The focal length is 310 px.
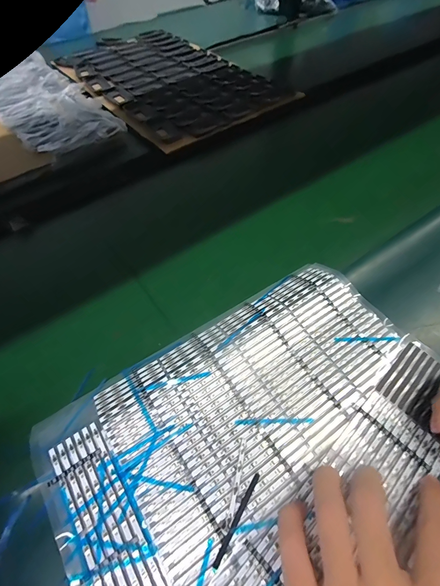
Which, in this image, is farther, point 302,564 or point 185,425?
point 185,425

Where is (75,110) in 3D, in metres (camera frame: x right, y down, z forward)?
(-0.241, -0.306, 0.515)

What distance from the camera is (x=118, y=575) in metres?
0.197

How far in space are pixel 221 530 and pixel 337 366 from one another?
0.153 metres

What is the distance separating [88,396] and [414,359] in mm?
288

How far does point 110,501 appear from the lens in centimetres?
21.8

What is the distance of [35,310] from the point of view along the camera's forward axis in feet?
1.030

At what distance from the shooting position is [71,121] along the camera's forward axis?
0.500 metres

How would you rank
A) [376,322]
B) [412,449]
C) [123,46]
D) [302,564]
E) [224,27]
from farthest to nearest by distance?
[224,27], [123,46], [376,322], [412,449], [302,564]

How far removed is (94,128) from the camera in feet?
1.611

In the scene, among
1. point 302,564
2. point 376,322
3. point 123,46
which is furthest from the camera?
point 123,46

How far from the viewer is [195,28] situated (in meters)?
0.928

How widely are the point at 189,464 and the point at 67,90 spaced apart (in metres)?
0.629

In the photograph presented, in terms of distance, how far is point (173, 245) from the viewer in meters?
0.444

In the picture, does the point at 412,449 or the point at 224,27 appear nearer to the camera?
the point at 412,449

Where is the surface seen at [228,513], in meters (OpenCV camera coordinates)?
(0.006, 0.153, 0.213)

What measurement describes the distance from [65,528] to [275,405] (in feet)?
0.563

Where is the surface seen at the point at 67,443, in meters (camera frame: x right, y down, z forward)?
(-0.117, 0.115, 0.236)

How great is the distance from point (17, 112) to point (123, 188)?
0.265 m

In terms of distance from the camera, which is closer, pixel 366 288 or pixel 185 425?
pixel 185 425

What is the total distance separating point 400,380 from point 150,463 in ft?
0.701

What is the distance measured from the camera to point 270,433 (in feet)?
0.790

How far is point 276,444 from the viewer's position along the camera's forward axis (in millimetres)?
237
